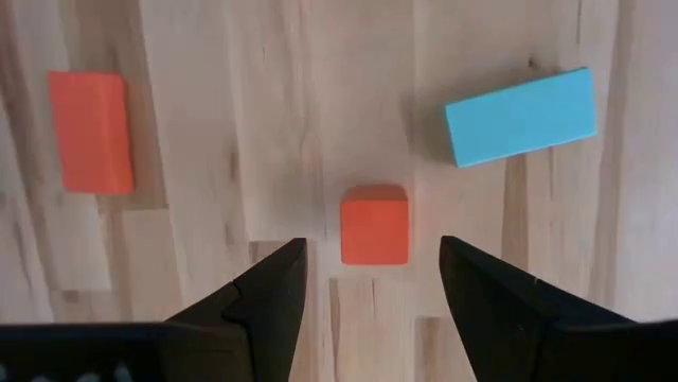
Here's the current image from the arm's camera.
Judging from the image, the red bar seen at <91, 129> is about 6.0 cm long.
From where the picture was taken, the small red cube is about 15.0 cm away.
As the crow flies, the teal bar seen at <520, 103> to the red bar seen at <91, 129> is 20.5 cm.
